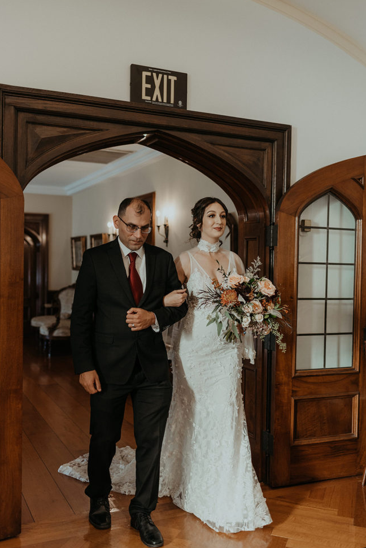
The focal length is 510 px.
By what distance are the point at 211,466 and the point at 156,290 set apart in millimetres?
1173

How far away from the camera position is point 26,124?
10.2ft

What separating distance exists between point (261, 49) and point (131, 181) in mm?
4731

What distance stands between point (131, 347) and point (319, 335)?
174cm

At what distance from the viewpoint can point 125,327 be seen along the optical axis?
9.80ft

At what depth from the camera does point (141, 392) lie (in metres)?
3.09

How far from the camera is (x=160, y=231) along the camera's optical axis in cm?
725

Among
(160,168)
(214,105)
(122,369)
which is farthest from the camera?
(160,168)

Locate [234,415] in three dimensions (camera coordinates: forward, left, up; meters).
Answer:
(3.25, -0.33, -0.90)

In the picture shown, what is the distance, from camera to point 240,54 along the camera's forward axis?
373 centimetres

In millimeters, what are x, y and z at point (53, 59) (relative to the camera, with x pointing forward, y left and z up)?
(3159, 793, 1318)

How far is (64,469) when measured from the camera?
13.1 ft

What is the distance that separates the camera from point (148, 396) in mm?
3086

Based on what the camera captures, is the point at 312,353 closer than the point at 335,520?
No

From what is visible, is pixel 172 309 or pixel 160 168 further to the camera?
pixel 160 168

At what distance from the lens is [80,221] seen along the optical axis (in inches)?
433

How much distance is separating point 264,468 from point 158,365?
143 cm

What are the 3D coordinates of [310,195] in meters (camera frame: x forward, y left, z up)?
(3.83, -0.95, 0.58)

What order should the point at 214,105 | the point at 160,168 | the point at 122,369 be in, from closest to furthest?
the point at 122,369 < the point at 214,105 < the point at 160,168

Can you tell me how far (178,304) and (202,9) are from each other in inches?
82.3

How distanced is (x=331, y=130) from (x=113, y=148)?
4.15m

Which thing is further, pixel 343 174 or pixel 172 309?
pixel 343 174

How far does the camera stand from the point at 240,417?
3.30m
